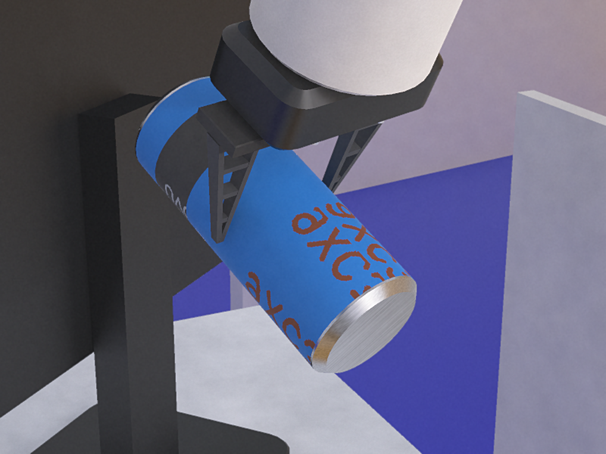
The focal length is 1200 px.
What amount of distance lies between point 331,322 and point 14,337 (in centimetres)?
28.5

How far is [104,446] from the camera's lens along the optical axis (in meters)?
0.773

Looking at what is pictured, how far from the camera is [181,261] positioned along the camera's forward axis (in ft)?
2.753

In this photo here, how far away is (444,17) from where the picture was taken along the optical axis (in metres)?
0.402

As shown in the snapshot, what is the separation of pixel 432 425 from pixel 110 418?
1.805 m

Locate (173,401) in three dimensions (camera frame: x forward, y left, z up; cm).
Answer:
(80.4, 8.7, -11.7)

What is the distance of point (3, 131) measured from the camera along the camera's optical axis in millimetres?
640

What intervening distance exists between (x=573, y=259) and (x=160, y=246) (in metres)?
0.527

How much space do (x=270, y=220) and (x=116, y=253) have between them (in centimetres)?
26.7

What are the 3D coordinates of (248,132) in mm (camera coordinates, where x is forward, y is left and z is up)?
(429, 19, 34)

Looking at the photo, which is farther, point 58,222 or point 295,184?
point 58,222

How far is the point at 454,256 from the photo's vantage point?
339.1cm

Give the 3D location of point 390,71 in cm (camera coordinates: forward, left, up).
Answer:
(40.7, -3.0, 5.3)

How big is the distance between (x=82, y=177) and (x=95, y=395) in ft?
0.989

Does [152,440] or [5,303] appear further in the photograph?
[152,440]

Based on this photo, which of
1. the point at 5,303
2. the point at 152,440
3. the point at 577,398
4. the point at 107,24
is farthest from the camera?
the point at 577,398

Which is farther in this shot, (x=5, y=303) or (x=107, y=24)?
(x=107, y=24)

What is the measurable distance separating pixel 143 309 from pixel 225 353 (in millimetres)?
290

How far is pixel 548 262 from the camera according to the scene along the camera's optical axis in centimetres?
118.8

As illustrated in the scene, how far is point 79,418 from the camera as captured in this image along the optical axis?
2.971 feet

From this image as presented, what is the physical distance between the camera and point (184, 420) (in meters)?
0.904

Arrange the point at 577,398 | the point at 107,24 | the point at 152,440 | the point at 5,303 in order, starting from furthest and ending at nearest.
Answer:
the point at 577,398 > the point at 152,440 > the point at 107,24 > the point at 5,303

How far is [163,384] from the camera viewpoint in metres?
0.787
